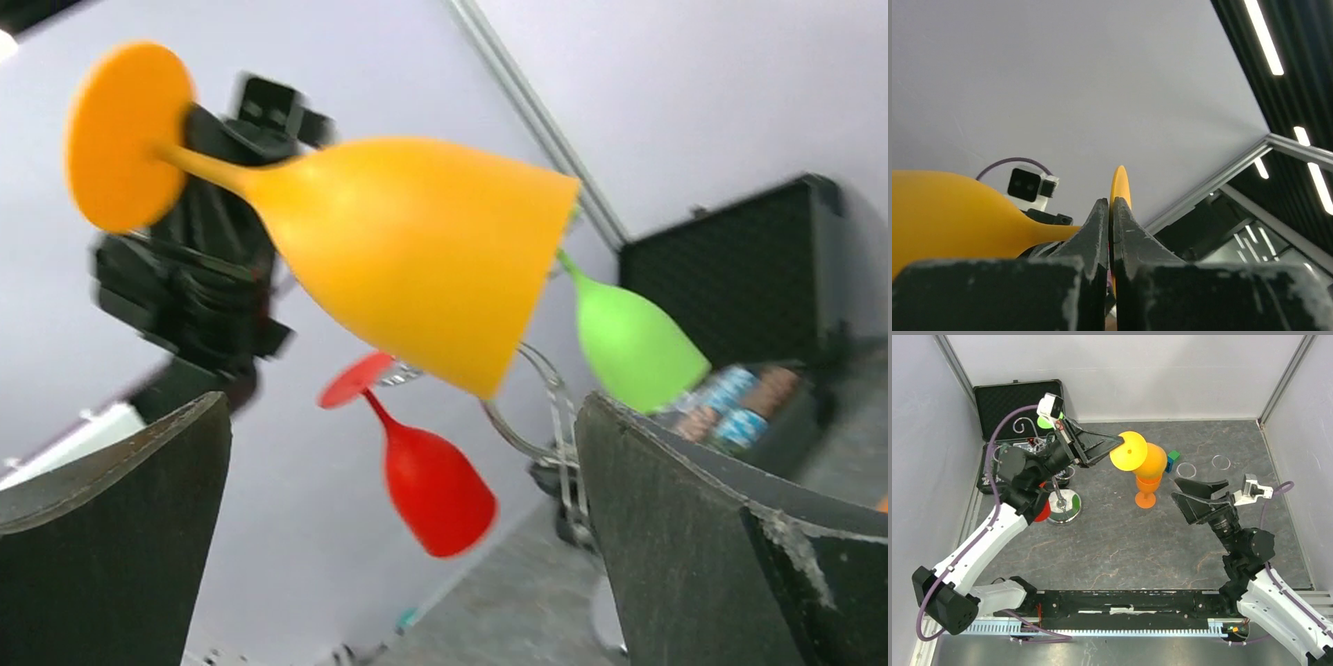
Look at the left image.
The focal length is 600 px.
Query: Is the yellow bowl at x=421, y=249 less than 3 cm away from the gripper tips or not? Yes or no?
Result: no
